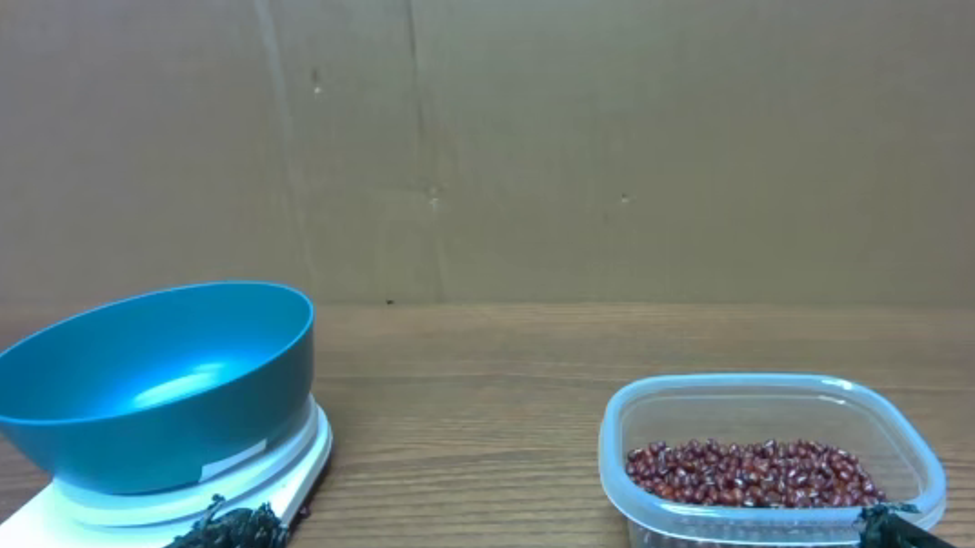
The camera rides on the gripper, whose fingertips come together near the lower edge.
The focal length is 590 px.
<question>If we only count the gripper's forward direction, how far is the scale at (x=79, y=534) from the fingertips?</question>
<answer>16.5cm</answer>
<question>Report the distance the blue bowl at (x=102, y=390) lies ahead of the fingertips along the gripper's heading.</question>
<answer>25.2cm</answer>
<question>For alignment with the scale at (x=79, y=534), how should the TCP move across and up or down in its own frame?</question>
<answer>Left by 26.6cm; down by 16.1cm</answer>
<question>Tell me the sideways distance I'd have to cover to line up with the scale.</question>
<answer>Left by 26.6cm</answer>
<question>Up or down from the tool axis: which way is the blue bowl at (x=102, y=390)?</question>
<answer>Down</answer>
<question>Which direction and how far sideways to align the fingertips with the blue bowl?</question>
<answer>Left by 30.5cm</answer>
